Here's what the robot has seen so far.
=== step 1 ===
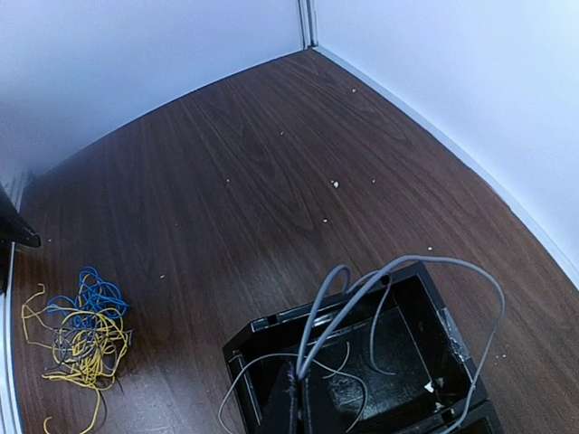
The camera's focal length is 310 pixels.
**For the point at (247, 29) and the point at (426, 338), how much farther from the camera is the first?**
roughly 335mm

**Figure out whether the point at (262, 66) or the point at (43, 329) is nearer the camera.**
the point at (43, 329)

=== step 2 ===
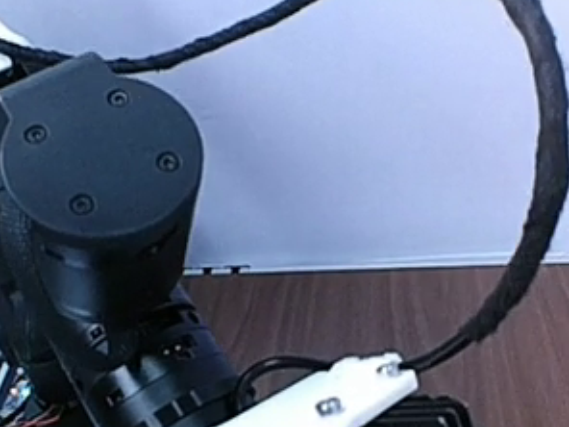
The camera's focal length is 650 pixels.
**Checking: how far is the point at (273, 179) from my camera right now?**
roughly 627mm

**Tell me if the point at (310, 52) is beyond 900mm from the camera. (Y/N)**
N

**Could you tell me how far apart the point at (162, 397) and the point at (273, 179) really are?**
roughly 427mm

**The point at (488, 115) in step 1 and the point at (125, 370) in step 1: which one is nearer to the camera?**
the point at (125, 370) in step 1

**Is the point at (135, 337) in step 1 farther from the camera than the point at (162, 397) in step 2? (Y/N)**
Y

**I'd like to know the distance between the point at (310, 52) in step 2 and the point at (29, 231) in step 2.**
roughly 422mm

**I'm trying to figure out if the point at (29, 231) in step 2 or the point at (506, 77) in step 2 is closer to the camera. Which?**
the point at (29, 231) in step 2

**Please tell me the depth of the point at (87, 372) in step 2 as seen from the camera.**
roughly 220mm

